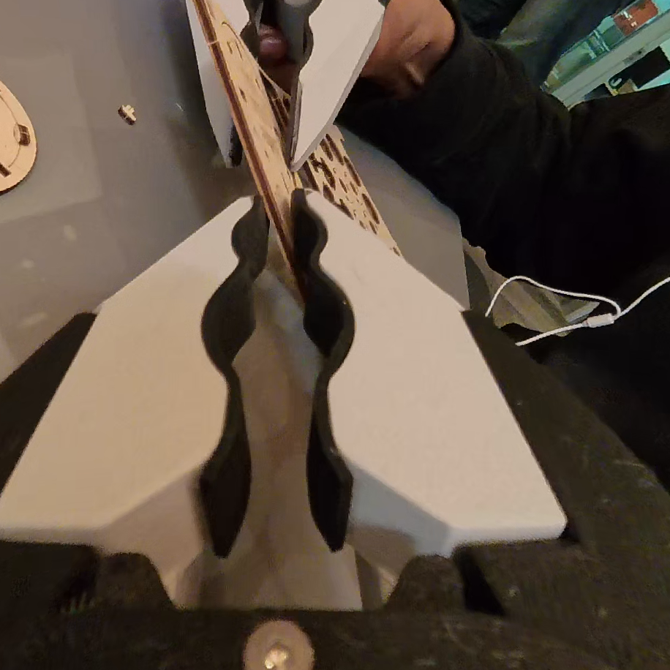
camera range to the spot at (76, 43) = 20 cm
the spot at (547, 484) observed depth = 7 cm
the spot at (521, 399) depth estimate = 8 cm
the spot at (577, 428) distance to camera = 8 cm
